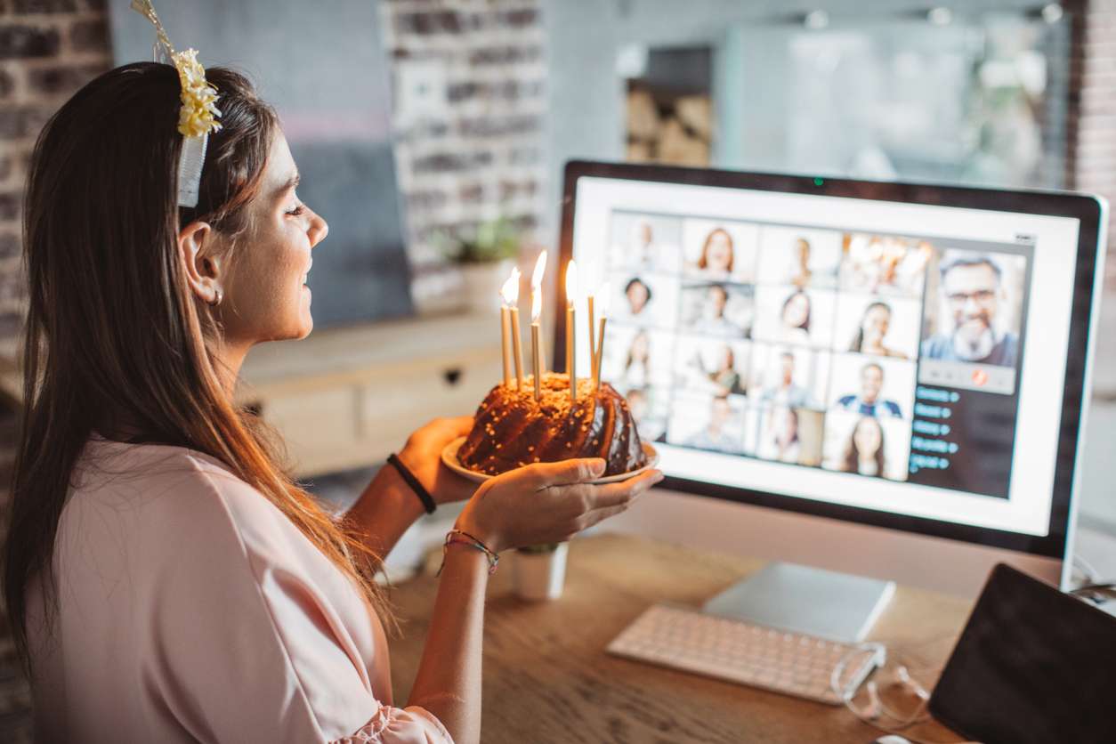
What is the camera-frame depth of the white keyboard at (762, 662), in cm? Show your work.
Edge pixels: (619, 634), (867, 679)
Actual span parallel to the image plane ≈ 29.2 cm
Span in the image = √((867 − 619)² + (679 − 634)²) = 252 px
Focal length ≈ 1080 px
Depth = focal length × actual span ÷ span in the image = 1080 × 29.2 ÷ 252 = 125.1 cm
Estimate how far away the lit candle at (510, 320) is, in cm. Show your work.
Edge pixels: (509, 273), (511, 385)
Actual span parallel to the image plane ≈ 11.3 cm
Span in the image = √((511 − 509)² + (385 − 273)²) = 112 px
Depth = focal length × actual span ÷ span in the image = 1080 × 11.3 ÷ 112 = 109.0 cm
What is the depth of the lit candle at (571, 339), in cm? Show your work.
Edge pixels: (571, 260), (570, 398)
Actual span parallel to the image plane ≈ 13.4 cm
Span in the image = √((571 − 570)² + (398 − 260)²) = 138 px
Depth = focal length × actual span ÷ span in the image = 1080 × 13.4 ÷ 138 = 104.9 cm
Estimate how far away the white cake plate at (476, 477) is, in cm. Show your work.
Edge pixels: (440, 459), (652, 467)
Actual span parallel to the image plane ≈ 21.5 cm
Span in the image = √((652 − 440)² + (467 − 459)²) = 212 px
Depth = focal length × actual span ÷ span in the image = 1080 × 21.5 ÷ 212 = 109.5 cm
